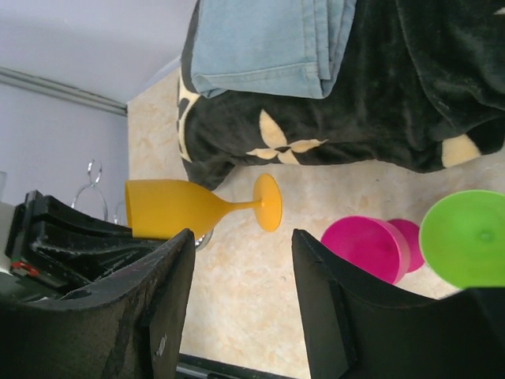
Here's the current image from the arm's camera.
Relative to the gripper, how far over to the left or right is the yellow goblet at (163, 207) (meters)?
Just about 0.083 meters to the left.
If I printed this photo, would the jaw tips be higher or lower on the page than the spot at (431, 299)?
The jaw tips are higher in the photo.
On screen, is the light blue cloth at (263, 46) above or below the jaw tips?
The light blue cloth at (263, 46) appears above the jaw tips in the picture.
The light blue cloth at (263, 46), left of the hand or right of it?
Should be right.
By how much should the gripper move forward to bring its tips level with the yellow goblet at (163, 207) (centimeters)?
Looks like 10.5 centimeters.
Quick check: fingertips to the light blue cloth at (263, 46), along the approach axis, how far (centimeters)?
24.2 centimeters ahead.
